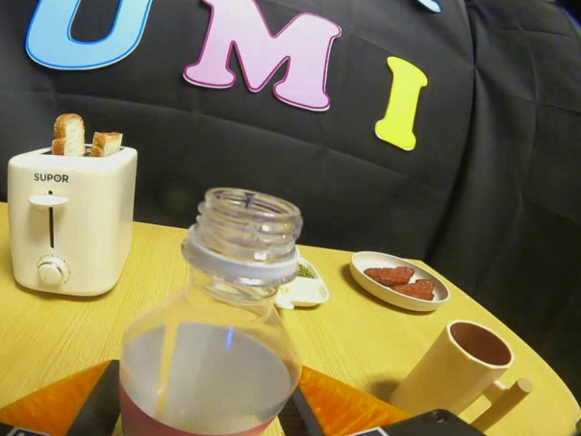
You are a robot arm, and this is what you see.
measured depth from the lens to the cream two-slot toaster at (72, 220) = 23.0 centimetres.
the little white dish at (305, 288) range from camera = 42.7 centimetres.
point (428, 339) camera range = 38.4 centimetres.
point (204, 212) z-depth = 8.4 centimetres.
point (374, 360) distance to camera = 30.5 centimetres.
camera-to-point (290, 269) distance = 8.9 centimetres.
